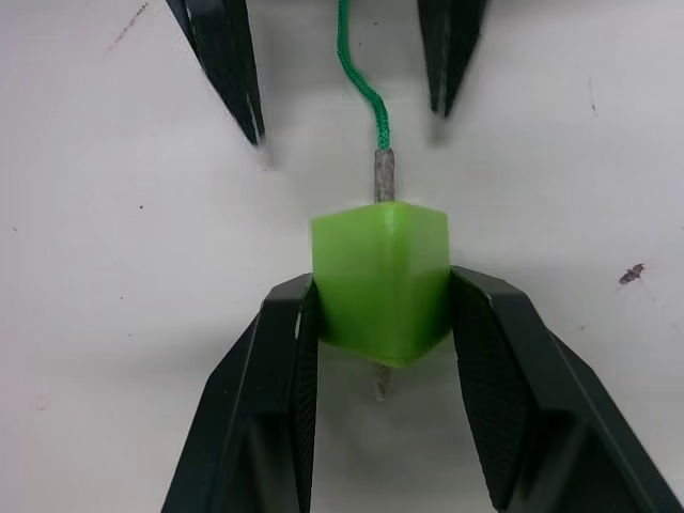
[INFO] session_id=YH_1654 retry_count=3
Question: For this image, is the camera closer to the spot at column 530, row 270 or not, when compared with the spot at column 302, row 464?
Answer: No.

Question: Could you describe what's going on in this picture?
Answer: Two dark gripper fingers at the bottom are on either side of a bright green block with a green cord coming out of its top through a grayish sleeve. Two more dark, pointed tips reach in from the top edge. Everything is set against a pale, lightly scuffed surface.

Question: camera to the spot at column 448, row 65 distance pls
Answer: 9.1cm.

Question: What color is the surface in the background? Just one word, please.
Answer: White

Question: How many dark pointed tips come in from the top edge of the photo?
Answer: There are two.

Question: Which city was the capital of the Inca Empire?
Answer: The capital of the Inca Empire was Cusco.

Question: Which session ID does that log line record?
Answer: YH_1654

